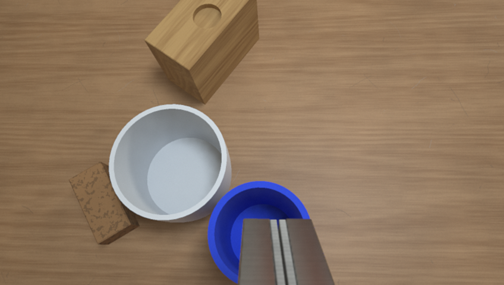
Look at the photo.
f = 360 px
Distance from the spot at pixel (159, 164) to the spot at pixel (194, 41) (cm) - 9.4 cm
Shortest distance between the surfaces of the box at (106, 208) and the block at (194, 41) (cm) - 8.1 cm
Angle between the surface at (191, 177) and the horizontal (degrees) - 0 degrees
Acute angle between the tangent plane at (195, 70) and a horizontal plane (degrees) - 90 degrees
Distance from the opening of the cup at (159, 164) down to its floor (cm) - 5.1 cm
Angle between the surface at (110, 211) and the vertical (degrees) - 90 degrees
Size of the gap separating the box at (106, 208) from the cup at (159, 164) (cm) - 1.2 cm
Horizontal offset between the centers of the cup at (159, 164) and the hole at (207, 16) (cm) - 9.9 cm
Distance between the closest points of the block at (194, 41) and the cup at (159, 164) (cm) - 2.3 cm
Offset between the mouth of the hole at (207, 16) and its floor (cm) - 0.4 cm
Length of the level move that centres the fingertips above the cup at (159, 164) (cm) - 8.0 cm
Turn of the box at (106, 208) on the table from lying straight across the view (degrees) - 59 degrees
